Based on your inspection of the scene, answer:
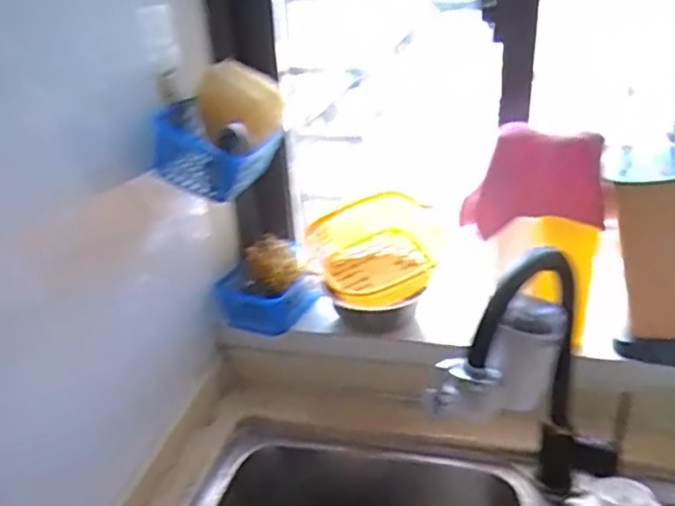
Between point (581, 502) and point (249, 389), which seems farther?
point (249, 389)

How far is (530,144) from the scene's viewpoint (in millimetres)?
755

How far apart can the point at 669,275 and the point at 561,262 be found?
0.819 ft

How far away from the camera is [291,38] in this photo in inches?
46.06

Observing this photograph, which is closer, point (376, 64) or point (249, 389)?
point (249, 389)

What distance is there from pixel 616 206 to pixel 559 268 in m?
0.200

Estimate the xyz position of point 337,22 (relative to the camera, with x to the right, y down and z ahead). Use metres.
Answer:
(-0.001, -0.463, 1.277)

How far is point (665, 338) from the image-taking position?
81.0 centimetres

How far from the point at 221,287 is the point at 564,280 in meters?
0.495

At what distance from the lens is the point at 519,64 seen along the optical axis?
0.827 m

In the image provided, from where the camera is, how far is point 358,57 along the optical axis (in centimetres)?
137.8

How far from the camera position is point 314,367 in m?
0.938

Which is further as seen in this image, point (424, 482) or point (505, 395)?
point (424, 482)

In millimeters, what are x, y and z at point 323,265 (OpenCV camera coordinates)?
(-21, 19, 969)

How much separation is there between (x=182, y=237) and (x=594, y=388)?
64.4cm

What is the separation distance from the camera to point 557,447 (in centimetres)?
76.1

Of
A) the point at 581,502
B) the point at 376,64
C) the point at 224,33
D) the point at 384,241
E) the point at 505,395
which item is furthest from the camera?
the point at 376,64

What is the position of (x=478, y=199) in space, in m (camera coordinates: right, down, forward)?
(0.184, -0.070, 0.818)

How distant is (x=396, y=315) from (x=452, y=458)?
20.9cm

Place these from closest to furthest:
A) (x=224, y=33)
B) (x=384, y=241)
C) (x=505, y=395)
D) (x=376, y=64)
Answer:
(x=505, y=395) < (x=224, y=33) < (x=384, y=241) < (x=376, y=64)

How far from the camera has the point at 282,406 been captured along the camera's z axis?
3.100 ft

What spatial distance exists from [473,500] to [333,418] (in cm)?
27.2

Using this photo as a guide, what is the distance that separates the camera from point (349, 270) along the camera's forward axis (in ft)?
3.172
